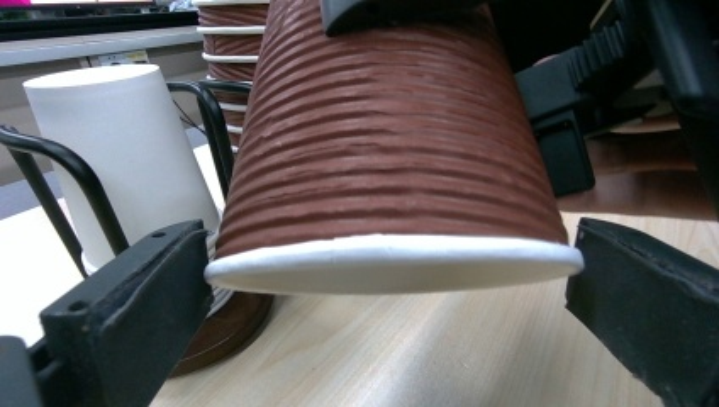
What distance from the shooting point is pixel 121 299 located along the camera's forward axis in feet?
0.229

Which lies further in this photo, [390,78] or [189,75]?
[189,75]

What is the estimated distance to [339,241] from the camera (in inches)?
2.07

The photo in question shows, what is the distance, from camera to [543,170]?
0.071m

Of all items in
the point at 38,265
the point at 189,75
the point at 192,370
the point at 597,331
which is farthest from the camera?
the point at 189,75

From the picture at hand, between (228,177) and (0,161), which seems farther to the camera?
(0,161)

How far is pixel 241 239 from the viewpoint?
6.4 cm

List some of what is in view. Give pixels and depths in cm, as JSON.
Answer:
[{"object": "brown ribbed cup", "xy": [390, 153], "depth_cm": 6.0}]

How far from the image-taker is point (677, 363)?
0.071 meters

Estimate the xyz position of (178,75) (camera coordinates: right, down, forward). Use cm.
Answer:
(-76.2, -54.3, 154.5)

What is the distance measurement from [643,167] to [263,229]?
5.15 inches

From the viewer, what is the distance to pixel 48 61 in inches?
47.79

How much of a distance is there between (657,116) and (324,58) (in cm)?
11.7

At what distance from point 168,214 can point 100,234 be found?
31 mm

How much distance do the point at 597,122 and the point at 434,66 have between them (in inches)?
3.47

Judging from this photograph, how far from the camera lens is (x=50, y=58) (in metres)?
1.195

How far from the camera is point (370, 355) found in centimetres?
20.0

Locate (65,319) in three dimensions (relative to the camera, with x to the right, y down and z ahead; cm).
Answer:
(-4.9, 1.9, 6.1)
